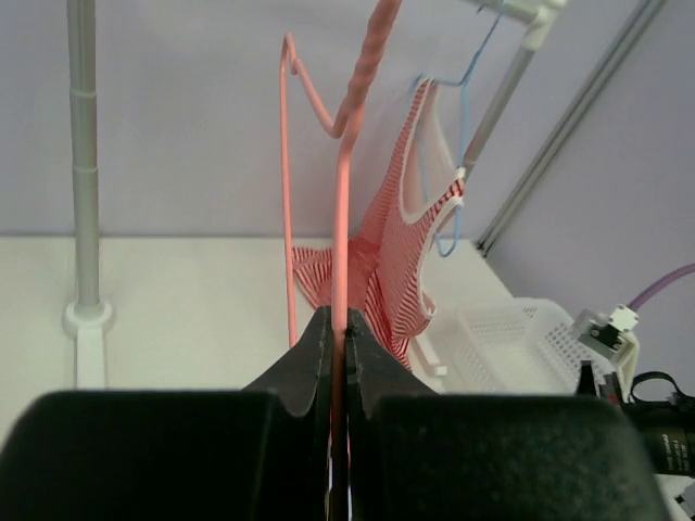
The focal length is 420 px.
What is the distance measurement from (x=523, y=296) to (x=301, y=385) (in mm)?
1060

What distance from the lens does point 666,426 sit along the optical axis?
32.8cm

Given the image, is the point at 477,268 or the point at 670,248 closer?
the point at 670,248

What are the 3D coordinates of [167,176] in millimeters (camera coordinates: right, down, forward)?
(-292, -142, 678)

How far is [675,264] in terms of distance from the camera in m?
0.75

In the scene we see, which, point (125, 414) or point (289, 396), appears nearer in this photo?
point (125, 414)

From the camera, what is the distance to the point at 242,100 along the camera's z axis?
2.080 feet

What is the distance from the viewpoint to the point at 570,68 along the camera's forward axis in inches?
32.47

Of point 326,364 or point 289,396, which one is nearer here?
point 289,396

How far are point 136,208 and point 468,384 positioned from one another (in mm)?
625

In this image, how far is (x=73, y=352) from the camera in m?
0.55

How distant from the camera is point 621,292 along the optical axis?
83.8cm

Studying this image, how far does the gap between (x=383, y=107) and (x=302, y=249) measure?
12.09 inches

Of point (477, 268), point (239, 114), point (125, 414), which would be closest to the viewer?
point (125, 414)

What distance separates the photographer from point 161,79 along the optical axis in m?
0.57

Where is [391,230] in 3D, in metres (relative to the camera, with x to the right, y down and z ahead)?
(0.069, -0.055, 0.691)

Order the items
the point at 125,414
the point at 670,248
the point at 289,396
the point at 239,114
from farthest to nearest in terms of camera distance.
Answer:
the point at 670,248 → the point at 239,114 → the point at 289,396 → the point at 125,414

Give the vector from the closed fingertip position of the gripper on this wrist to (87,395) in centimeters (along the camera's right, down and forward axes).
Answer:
(-2.0, -0.8, -11.5)

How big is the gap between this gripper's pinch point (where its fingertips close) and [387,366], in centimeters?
5.7

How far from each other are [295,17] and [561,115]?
0.63 meters

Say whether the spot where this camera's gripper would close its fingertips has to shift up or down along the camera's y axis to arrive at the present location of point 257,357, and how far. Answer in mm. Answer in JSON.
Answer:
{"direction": "down", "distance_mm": 121}

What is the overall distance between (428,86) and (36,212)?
2.061ft

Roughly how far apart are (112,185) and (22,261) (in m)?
0.17

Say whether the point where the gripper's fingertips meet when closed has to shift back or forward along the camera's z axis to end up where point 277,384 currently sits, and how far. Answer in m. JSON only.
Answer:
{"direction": "back", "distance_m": 0.067}

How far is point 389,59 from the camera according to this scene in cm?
66.8

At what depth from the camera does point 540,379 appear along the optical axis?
2.614 feet

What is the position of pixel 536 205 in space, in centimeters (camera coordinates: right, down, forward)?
(45.0, -14.1, 101.0)
